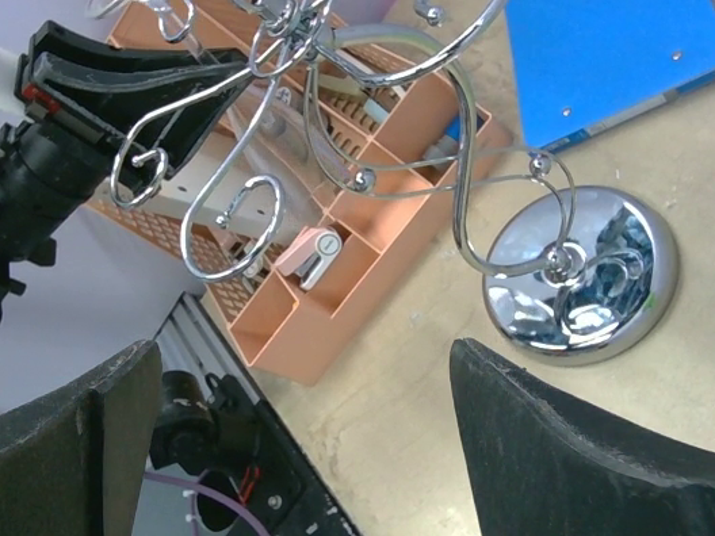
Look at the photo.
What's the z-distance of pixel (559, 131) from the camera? ~52.2 cm
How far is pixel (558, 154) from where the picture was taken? ~53.8 cm
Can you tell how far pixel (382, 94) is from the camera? ~69.2 cm
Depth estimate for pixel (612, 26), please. ~53.9 cm
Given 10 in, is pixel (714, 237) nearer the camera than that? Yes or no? no
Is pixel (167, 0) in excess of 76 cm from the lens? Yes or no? no
